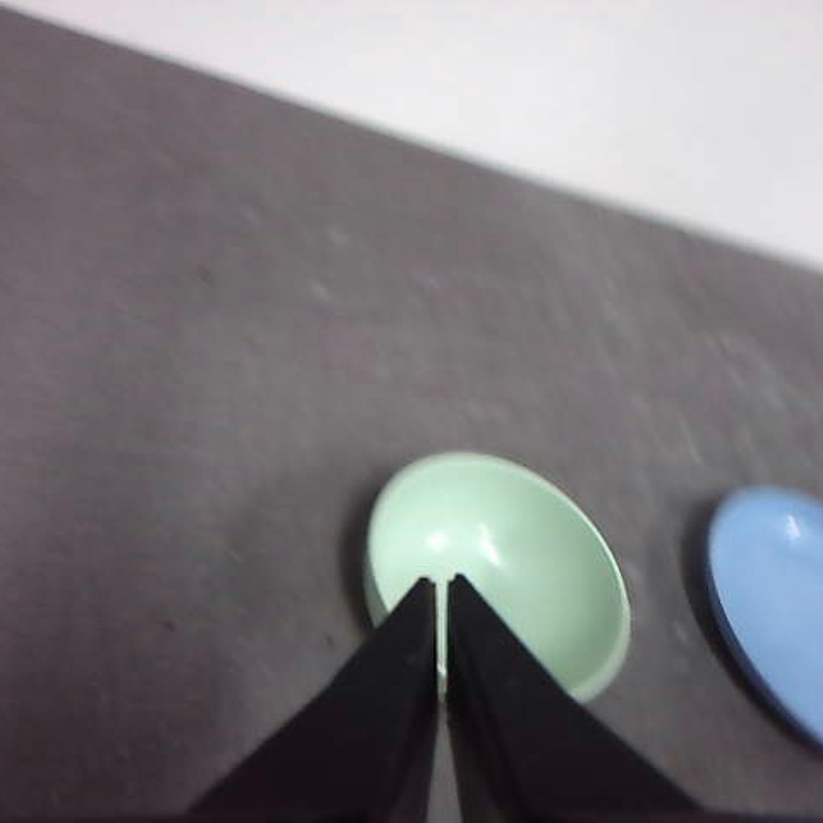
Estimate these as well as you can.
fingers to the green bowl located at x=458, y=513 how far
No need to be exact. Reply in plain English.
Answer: The green bowl located at x=458, y=513 is located 0.30 m from the end effector's fingertips.
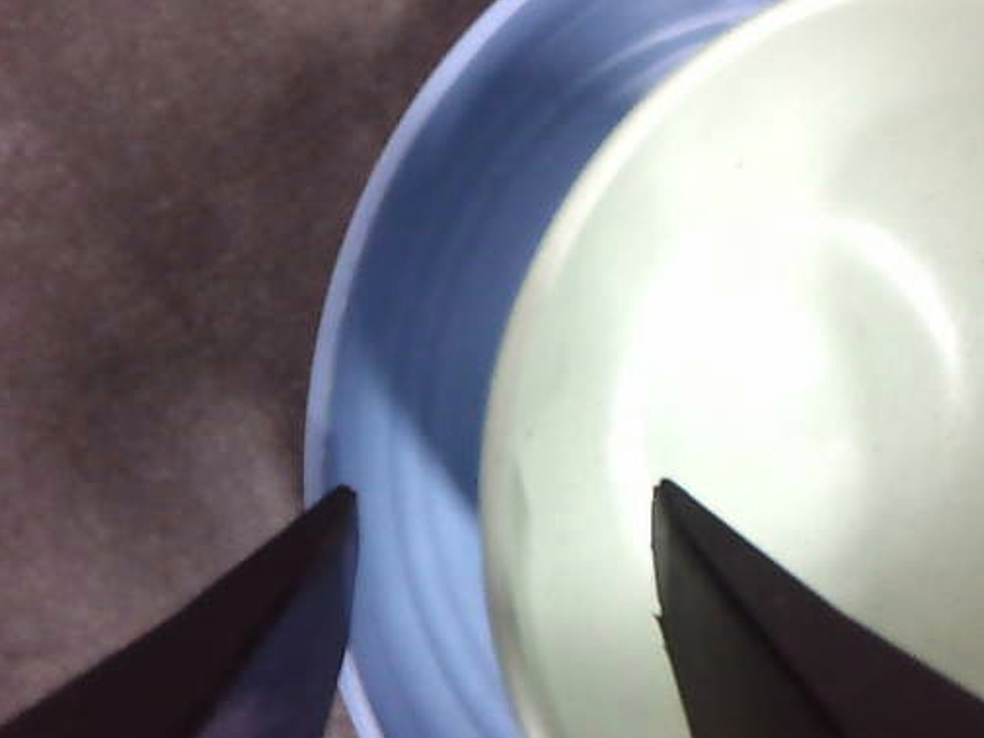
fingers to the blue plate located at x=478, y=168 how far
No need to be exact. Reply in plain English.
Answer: The blue plate located at x=478, y=168 is located 0.06 m from the end effector's fingertips.
